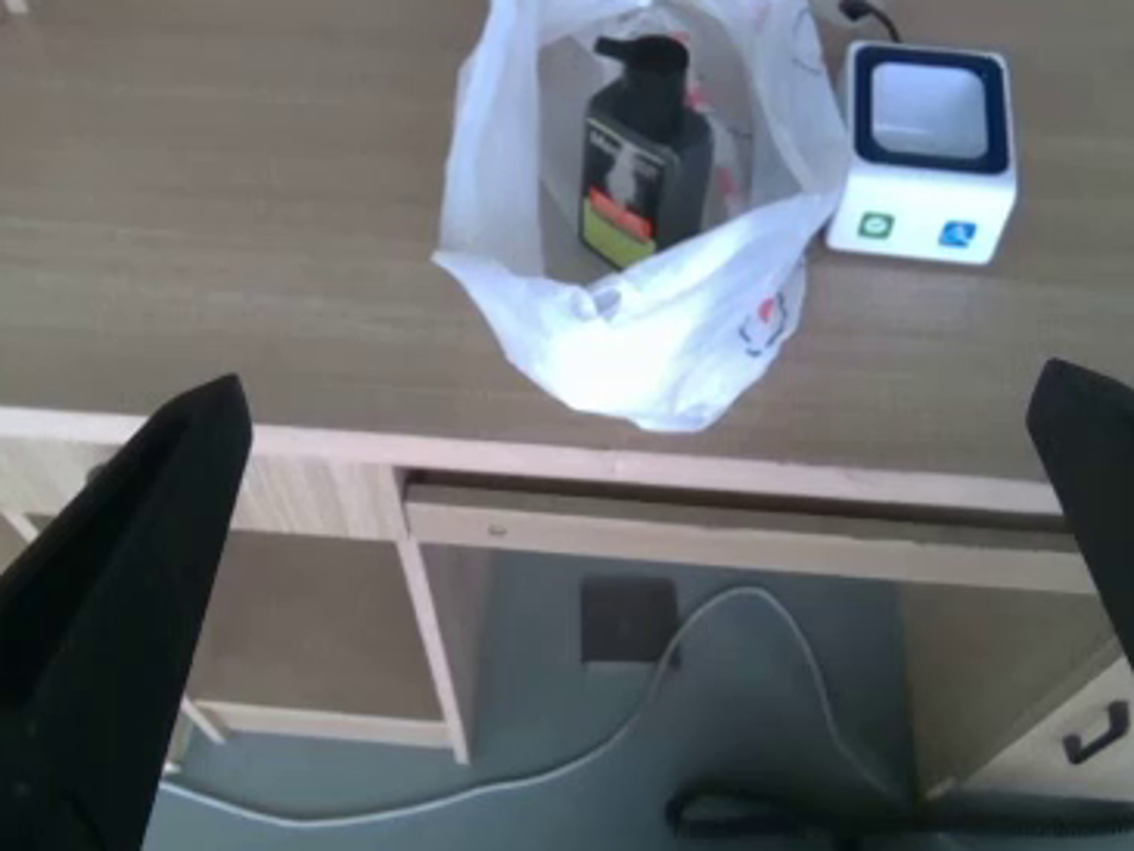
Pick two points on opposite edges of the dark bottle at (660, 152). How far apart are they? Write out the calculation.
Real size ≈ 6.2 cm
Edges: (585, 152), (709, 152)
Apparent size = 709 − 585 = 124 px
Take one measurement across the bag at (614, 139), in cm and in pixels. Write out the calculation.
Real size ≈ 19.4 cm
Edges: (457, 95), (836, 203)
Apparent size = √((836 − 457)² + (203 − 95)²) = 394 px
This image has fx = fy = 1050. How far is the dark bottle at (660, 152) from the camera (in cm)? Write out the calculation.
Depth = focal length × real size / apparent size = 1050 × 6.2 / 124 = 52.5 cm
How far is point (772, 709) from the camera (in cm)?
112.6
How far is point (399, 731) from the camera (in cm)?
107.0
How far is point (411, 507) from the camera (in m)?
0.60
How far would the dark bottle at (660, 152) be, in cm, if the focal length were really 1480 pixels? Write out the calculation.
Depth = focal length × real size / apparent size = 1480 × 6.2 / 124 = 74.0 cm
